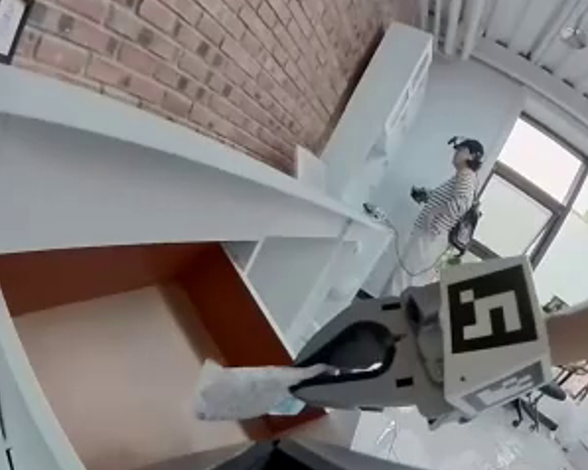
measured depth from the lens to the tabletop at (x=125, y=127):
10.2 cm
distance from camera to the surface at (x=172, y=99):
82.3 cm
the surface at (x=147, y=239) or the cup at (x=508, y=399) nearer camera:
cup not found
